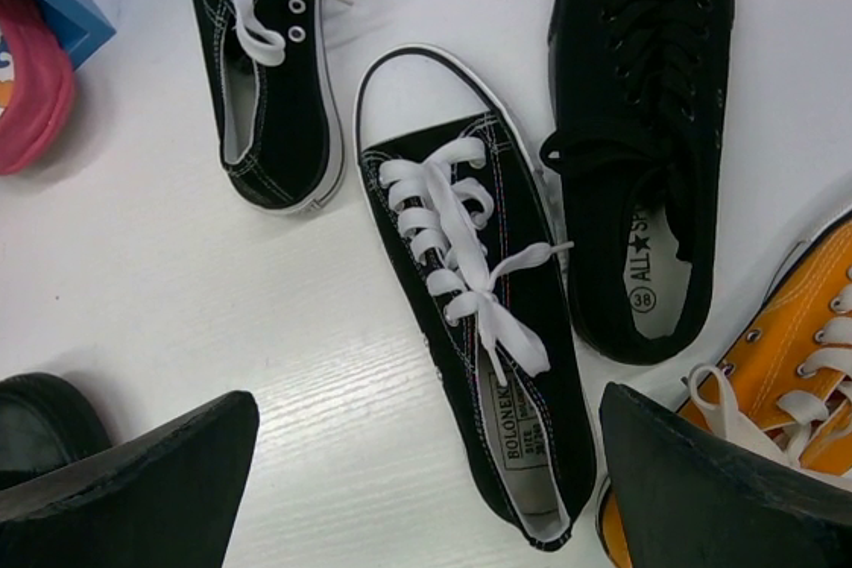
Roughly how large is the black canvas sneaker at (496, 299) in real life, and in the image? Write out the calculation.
Physical size ~ 24.0 cm
Opposite edges: (401, 49), (578, 513)
Size in pixels = sqrt((578 - 401)**2 + (513 - 49)**2) = 497 px
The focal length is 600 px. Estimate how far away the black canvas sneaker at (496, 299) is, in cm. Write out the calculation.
Distance = focal length * physical size / size in pixels = 600 * 24.0 / 497 = 29.0 cm
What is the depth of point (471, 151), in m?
0.281
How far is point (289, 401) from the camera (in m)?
0.339
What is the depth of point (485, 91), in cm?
30.3
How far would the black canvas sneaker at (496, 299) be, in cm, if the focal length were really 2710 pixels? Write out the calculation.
Distance = focal length * physical size / size in pixels = 2710 * 24.0 / 497 = 130.9 cm
